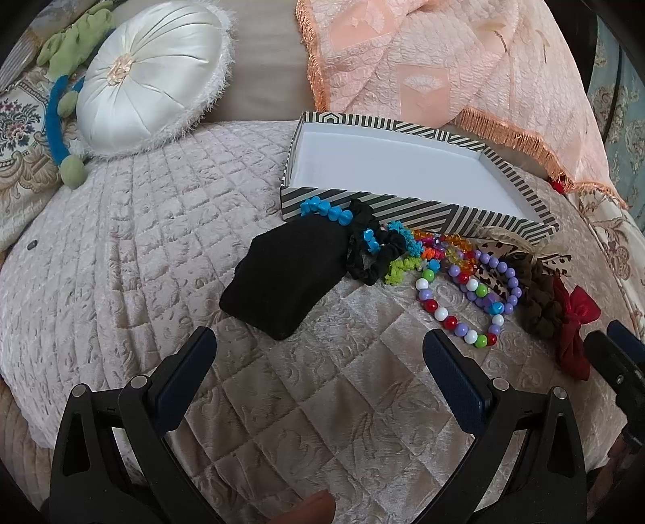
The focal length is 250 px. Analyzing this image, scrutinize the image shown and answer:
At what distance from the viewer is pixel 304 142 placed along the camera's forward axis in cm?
32.4

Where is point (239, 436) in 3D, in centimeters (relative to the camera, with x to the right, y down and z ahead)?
(-4.1, 8.9, 10.2)

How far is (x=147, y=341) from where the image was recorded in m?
0.129

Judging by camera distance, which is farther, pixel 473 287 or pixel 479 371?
pixel 473 287

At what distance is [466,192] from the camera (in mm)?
274

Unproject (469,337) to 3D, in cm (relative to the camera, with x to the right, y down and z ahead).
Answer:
(9.9, 4.8, 13.7)

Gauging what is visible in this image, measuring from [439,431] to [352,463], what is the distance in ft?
0.171

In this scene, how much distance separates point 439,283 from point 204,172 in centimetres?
29.1

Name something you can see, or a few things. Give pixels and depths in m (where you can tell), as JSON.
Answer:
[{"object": "brown scrunchie", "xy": [540, 298]}, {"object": "red bow", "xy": [572, 334]}, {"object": "round white satin cushion", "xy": [153, 76]}, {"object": "peach fringed blanket", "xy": [443, 68], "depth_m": 0.311}, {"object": "black scrunchie", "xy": [371, 250], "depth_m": 0.168}, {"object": "striped black-and-white box", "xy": [403, 205], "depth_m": 0.193}]

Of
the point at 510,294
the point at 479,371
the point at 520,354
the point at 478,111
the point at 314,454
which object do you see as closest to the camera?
the point at 479,371

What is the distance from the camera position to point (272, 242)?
14.2cm

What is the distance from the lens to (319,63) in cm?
33.6

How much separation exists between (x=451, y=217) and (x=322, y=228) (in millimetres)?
124

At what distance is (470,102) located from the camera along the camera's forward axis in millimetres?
340

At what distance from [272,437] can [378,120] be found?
1.335 feet

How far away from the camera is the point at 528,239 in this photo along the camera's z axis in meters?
0.212

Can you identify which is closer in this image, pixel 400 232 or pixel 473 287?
pixel 473 287

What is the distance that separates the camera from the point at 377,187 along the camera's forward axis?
0.256 meters
